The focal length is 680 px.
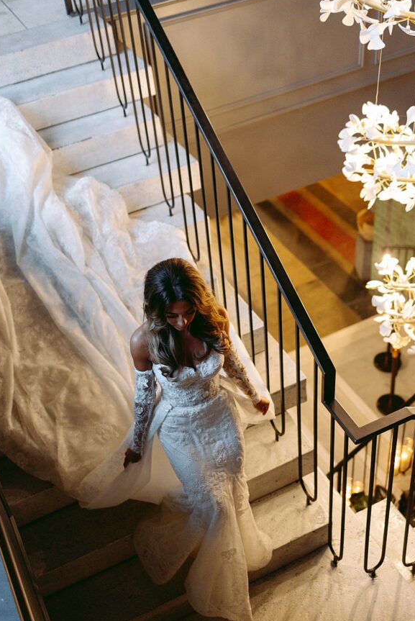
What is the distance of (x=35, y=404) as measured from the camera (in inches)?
106

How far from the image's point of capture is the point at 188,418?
2.35 m

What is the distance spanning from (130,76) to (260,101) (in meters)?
1.73

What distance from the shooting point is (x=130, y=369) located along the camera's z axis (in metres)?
2.81

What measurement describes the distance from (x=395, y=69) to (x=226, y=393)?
4.11m

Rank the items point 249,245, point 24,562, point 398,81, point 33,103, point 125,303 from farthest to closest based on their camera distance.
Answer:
point 249,245, point 398,81, point 33,103, point 125,303, point 24,562

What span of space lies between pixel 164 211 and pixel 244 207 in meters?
1.38

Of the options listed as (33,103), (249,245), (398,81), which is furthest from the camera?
(249,245)

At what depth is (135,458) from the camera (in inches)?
98.2

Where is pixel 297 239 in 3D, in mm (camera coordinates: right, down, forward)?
(1346, -1067, 10216)

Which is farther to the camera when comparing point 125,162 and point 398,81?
point 398,81

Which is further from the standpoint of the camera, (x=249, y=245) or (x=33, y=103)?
(x=249, y=245)

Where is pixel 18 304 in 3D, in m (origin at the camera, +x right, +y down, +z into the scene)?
(-0.85, -0.03, 3.06)

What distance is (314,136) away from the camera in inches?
223

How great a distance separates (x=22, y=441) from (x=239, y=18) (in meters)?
3.36

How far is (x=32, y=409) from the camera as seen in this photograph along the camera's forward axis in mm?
2678

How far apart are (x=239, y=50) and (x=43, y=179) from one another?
2179 millimetres

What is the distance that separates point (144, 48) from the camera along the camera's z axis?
4.38 m

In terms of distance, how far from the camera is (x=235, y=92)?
197 inches

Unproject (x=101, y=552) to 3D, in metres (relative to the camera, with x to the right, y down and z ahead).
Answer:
(-0.41, 0.93, 2.64)

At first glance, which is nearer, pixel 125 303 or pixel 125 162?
pixel 125 303

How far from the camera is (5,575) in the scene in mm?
1136

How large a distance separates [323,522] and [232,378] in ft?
2.62
